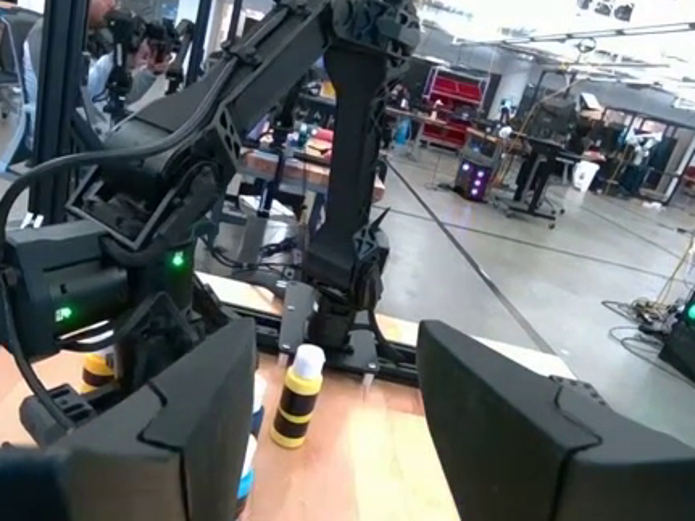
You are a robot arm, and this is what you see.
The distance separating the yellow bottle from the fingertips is 39 centimetres.
